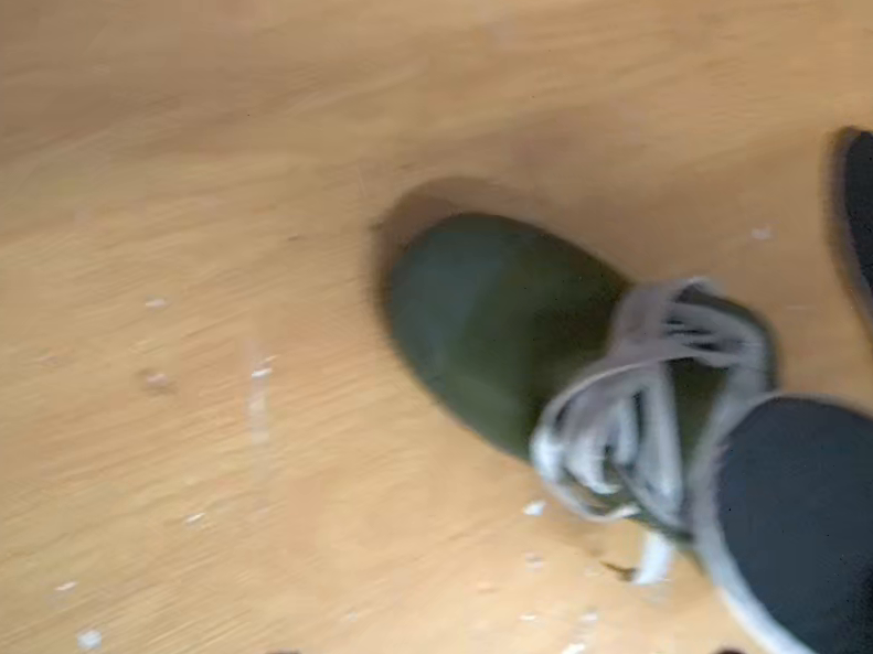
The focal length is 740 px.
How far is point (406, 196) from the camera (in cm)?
38.0
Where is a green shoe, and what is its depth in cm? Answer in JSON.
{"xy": [607, 376], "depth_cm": 29.5}
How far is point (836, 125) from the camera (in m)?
0.495
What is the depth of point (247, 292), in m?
0.342
